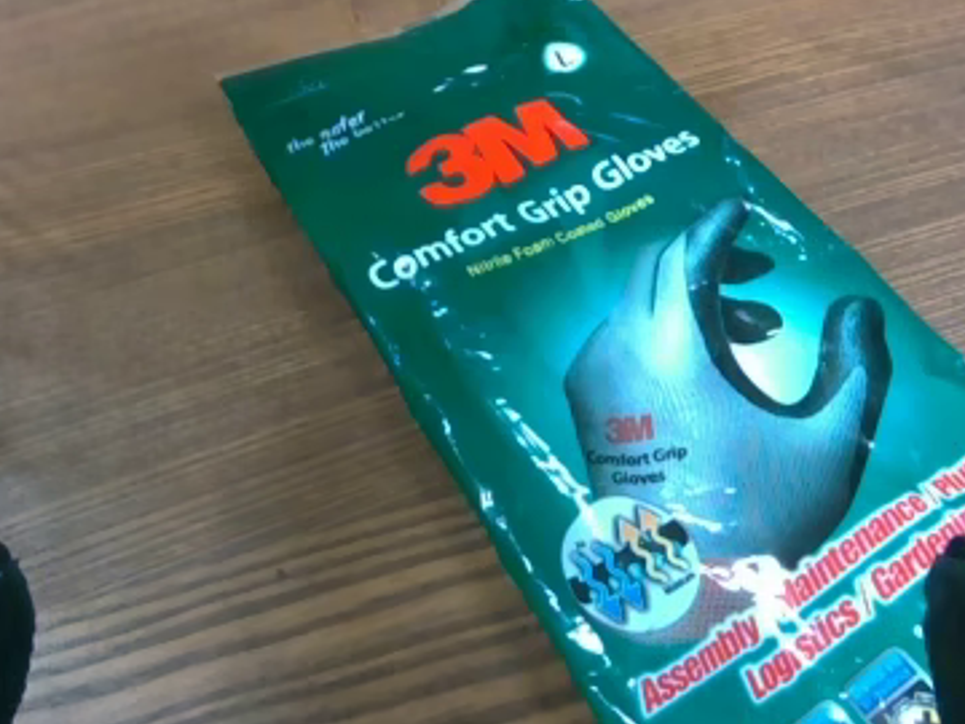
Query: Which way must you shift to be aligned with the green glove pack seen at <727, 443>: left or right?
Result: Right.
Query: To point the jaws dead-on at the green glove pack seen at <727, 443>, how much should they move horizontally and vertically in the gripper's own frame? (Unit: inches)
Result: Right: 2.4 in and down: 2.3 in.
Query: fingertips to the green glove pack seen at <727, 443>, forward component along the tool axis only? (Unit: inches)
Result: 4.1 in.
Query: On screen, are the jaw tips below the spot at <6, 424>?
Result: Yes.
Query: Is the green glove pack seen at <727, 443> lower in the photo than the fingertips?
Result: No.
